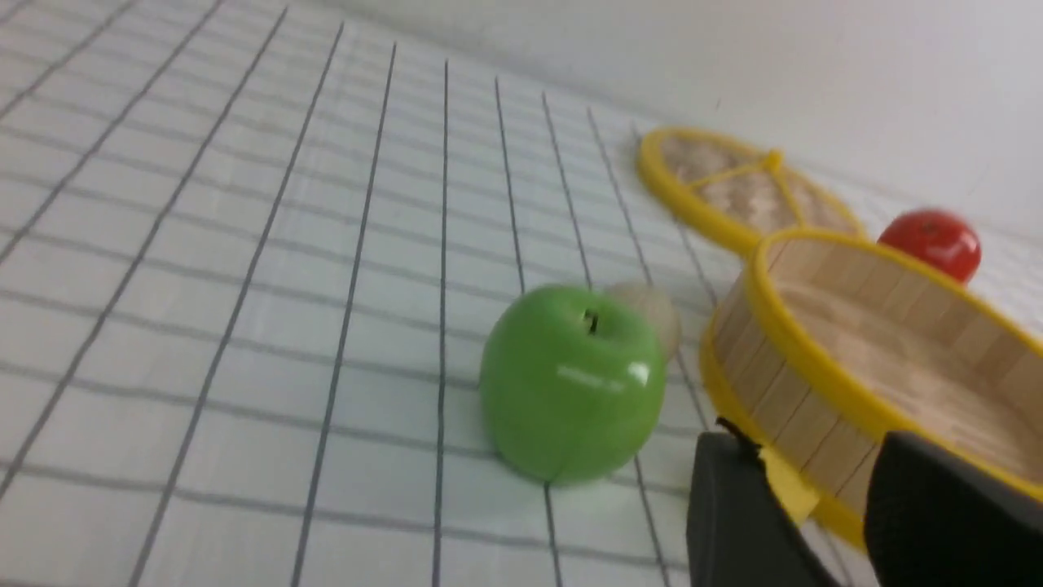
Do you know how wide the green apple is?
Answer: 7.5 cm
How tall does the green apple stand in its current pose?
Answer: 7.1 cm
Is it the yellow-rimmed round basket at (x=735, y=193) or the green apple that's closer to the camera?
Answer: the green apple
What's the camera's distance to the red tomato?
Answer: 58.3 cm
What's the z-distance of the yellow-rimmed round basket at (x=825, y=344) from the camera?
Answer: 45.2 cm
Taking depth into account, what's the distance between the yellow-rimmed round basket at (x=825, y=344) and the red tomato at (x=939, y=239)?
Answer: 20.8 cm
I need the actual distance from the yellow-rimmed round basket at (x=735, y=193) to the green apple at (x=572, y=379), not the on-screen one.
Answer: 39.5 cm
